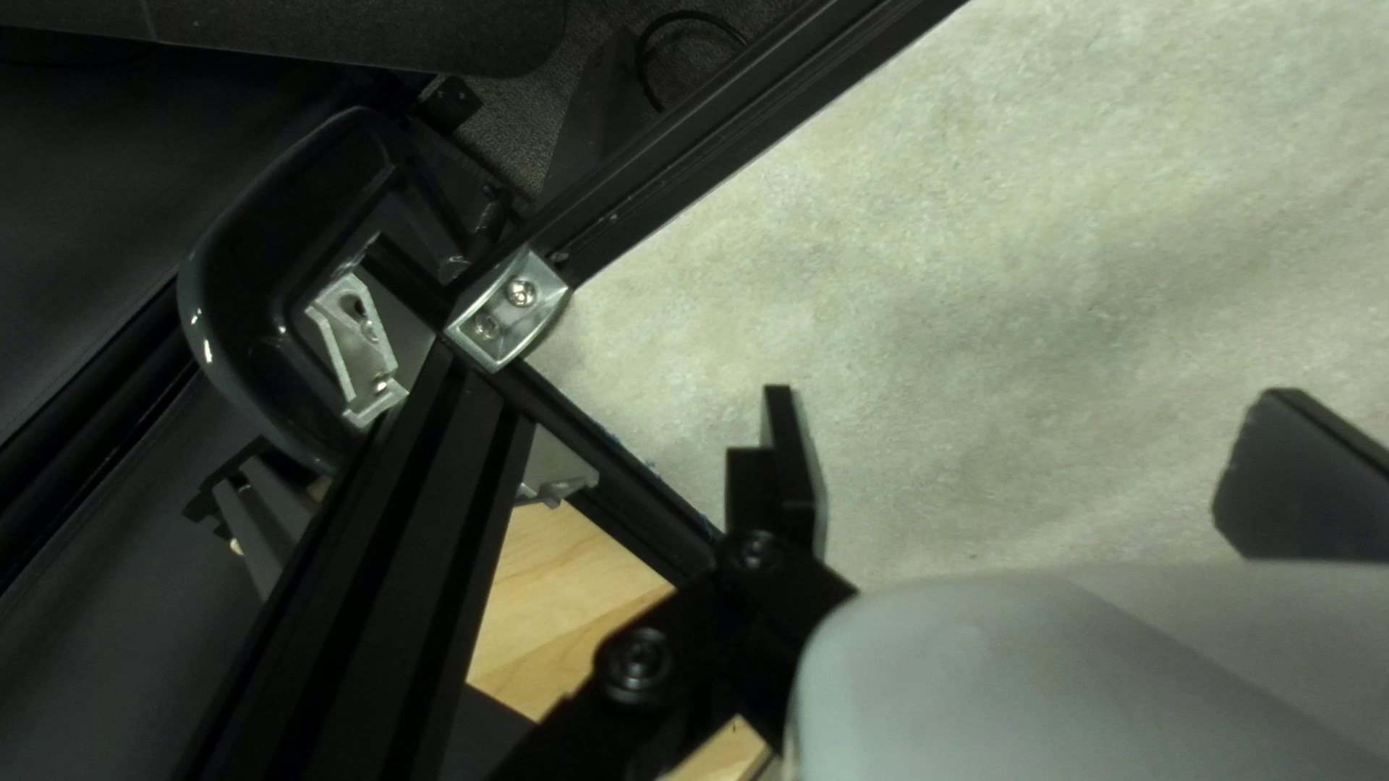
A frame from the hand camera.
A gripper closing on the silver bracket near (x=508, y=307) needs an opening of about 2.3 cm.
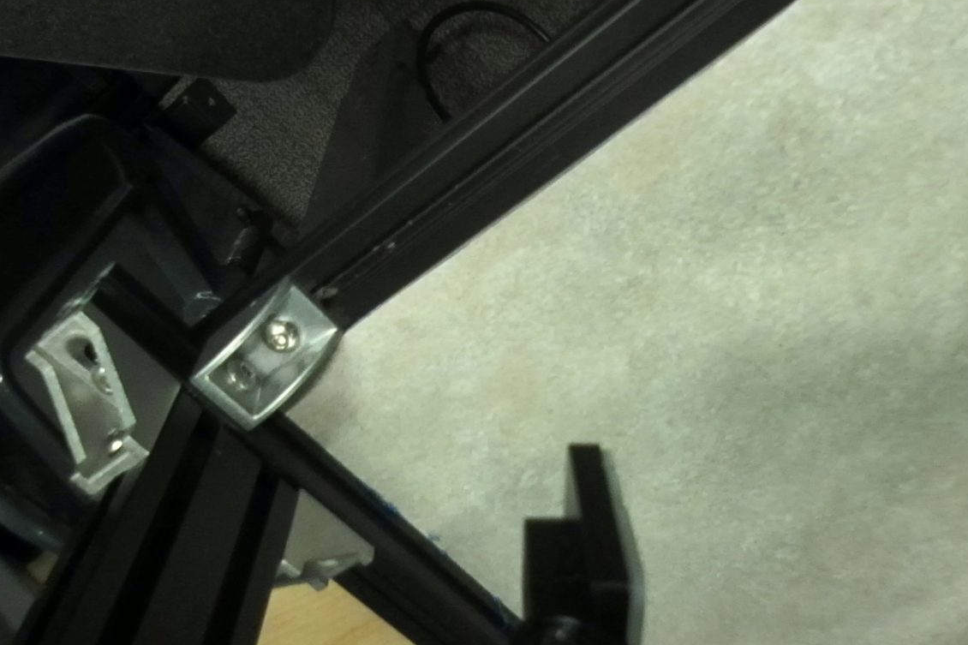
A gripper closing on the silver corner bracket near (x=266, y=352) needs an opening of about 2.3 cm.
